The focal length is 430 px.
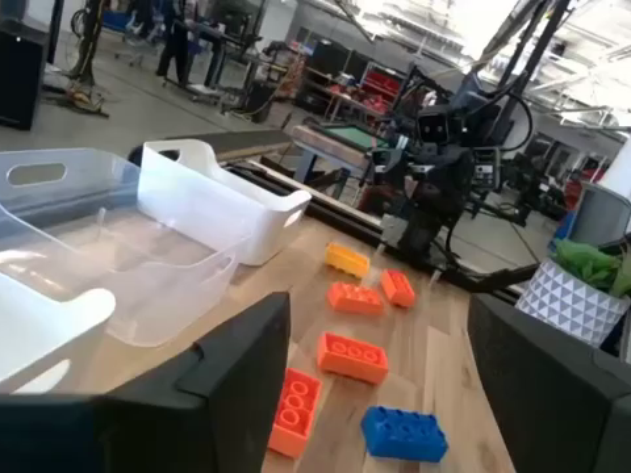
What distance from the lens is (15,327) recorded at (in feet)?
0.898

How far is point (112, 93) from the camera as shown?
431.6cm

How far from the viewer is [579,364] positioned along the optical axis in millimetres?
65

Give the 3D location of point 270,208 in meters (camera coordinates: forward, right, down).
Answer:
(0.479, -0.049, -0.031)

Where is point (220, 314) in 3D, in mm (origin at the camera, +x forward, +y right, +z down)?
(410, -89, 74)

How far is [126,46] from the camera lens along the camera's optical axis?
474.5cm

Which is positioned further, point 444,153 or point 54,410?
point 444,153

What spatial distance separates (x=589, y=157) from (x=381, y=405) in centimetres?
460.9

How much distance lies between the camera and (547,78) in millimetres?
4287

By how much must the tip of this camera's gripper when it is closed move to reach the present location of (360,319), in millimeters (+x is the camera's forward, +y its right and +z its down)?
(390, 35, 78)

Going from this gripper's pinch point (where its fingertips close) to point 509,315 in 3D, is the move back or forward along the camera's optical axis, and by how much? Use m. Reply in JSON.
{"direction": "back", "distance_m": 0.022}

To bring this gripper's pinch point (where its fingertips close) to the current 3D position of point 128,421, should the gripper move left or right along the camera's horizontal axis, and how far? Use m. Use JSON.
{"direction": "left", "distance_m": 0.037}

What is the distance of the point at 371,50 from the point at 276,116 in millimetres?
1228

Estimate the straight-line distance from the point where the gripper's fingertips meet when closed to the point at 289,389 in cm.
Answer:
23.8

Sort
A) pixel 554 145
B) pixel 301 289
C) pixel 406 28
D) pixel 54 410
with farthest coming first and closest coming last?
pixel 406 28 → pixel 554 145 → pixel 301 289 → pixel 54 410

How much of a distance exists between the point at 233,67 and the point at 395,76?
1.726 metres

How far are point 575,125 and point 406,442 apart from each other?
4.701 m

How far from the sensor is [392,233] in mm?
788

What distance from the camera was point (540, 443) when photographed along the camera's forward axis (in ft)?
0.237

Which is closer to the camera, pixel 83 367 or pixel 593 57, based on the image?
pixel 83 367

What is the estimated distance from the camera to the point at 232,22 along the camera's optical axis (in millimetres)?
4512

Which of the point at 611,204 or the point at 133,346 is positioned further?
the point at 611,204

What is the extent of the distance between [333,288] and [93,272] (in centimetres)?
26.7

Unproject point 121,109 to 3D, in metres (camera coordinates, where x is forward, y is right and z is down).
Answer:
(3.998, -1.746, -1.147)

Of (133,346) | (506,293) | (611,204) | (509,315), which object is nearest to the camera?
(509,315)

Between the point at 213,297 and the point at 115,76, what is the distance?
515.6 centimetres

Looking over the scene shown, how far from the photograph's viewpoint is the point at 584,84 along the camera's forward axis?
4187 millimetres
